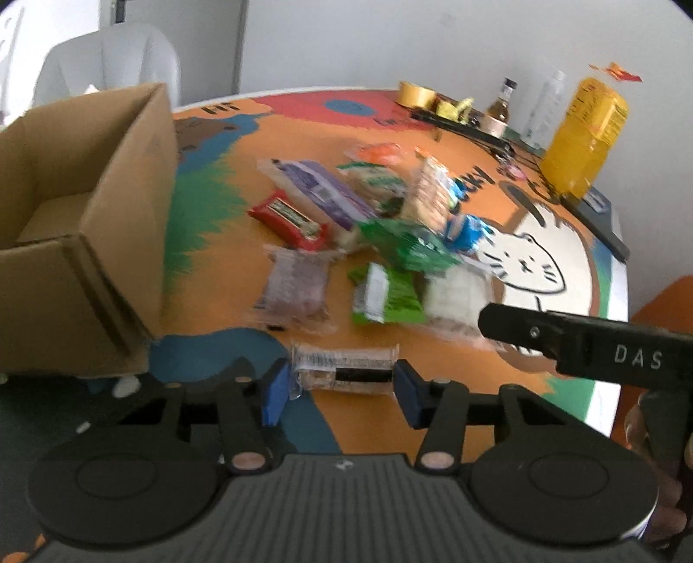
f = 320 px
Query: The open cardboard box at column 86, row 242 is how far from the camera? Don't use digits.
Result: Eight centimetres
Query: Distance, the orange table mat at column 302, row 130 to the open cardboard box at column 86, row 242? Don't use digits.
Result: Thirty-seven centimetres
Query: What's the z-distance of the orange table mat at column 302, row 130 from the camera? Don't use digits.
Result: Forty centimetres
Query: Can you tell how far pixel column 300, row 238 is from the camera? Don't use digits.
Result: Twenty-two centimetres
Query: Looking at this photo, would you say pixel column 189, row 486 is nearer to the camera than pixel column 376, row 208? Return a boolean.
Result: True
